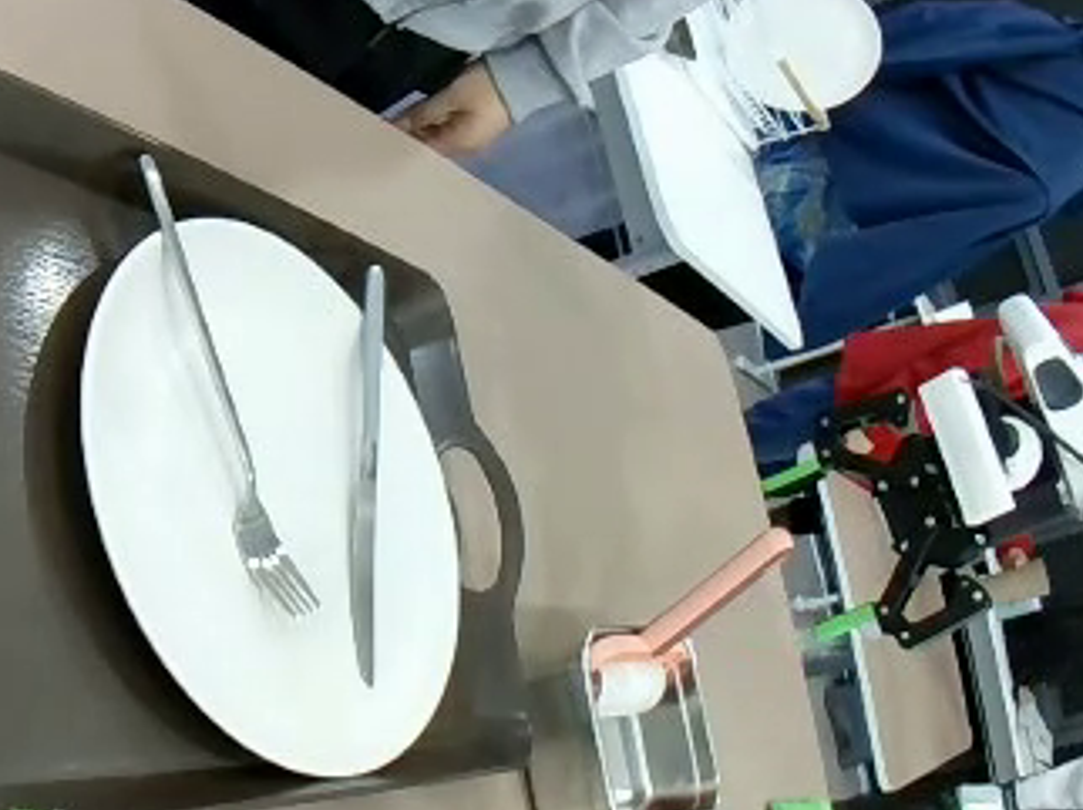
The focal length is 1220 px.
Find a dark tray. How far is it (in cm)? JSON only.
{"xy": [35, 690], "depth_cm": 41.1}
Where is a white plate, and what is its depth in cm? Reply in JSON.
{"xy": [274, 680], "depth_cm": 50.5}
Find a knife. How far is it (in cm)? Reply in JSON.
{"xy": [378, 280], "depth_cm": 62.7}
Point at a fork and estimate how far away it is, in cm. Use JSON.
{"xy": [274, 573], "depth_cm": 52.0}
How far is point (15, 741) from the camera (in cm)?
39.9
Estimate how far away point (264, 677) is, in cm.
50.0
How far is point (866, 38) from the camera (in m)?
1.822
